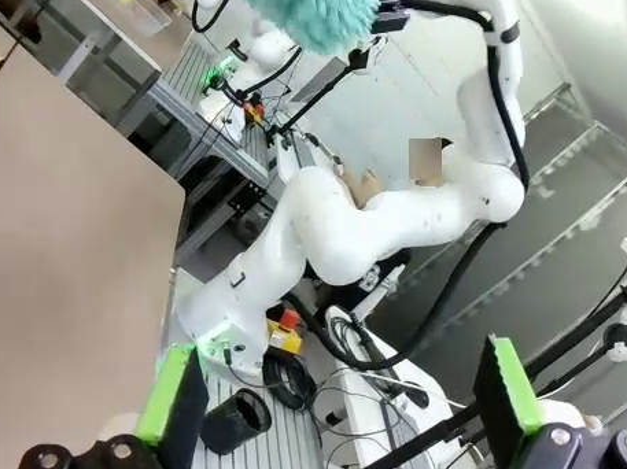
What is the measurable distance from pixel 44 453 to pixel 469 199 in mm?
827

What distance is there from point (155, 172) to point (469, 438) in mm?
1110

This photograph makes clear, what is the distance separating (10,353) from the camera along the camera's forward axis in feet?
1.434

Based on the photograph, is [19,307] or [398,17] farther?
[398,17]

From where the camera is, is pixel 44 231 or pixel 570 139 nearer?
pixel 44 231

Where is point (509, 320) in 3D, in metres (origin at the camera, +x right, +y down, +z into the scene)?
(1.108, 0.493, 2.642)

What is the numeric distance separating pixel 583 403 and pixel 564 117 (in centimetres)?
231.0

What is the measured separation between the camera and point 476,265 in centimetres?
306.0

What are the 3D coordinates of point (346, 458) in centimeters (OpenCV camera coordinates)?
(6.5, 45.6, 94.0)

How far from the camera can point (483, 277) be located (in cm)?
295.5

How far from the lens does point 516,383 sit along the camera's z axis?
114mm

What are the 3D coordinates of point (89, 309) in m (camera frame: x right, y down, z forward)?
(-0.280, 0.095, 0.576)

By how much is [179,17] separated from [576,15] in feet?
7.928

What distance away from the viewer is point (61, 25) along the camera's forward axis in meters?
2.973

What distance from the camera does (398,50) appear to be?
11.403 feet

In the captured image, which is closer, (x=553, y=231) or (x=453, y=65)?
(x=553, y=231)

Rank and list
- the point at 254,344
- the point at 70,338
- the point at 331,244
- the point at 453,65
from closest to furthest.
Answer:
the point at 70,338 → the point at 331,244 → the point at 254,344 → the point at 453,65

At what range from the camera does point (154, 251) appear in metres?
0.774

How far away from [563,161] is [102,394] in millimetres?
3238

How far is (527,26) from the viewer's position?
11.263ft

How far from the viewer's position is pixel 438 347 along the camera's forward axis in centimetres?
291.5

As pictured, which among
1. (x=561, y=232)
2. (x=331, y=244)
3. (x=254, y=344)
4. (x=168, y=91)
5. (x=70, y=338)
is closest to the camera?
(x=70, y=338)

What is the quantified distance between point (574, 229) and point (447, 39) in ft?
5.751
